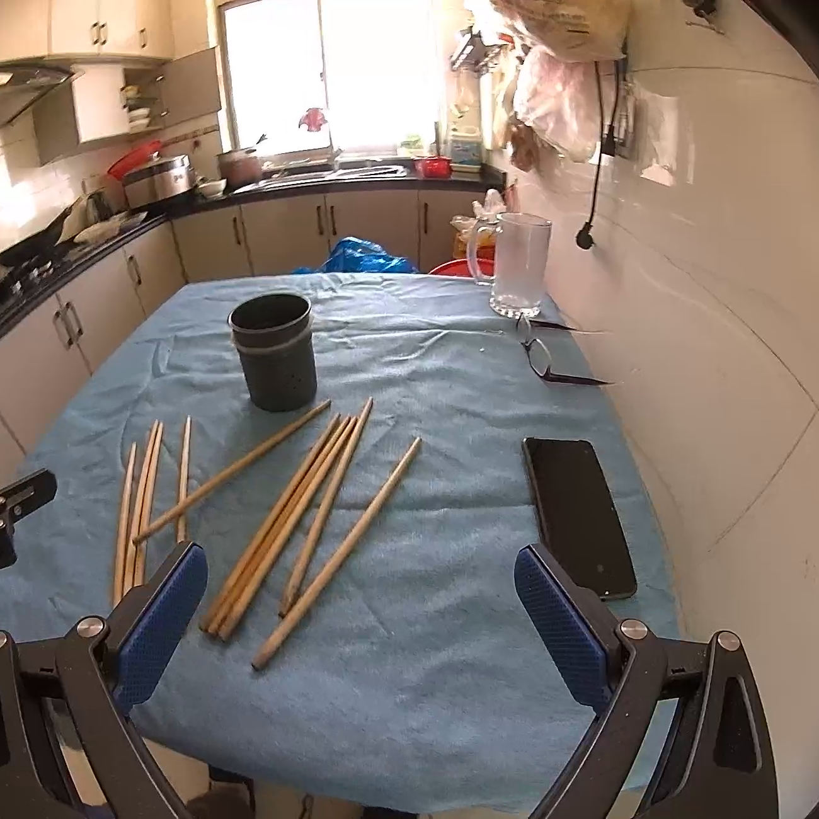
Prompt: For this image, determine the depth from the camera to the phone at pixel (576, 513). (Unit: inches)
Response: Close to 10.9 in.

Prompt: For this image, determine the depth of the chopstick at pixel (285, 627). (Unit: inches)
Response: Close to 9.0 in.

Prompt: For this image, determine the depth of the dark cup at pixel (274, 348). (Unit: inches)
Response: Close to 13.4 in.

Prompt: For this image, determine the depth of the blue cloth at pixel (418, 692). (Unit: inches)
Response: Close to 7.8 in.

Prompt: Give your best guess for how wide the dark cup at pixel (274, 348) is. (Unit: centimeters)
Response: My estimate is 7.1 cm.

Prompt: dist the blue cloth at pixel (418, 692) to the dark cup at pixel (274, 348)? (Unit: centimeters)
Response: Best guess: 29.9 cm.

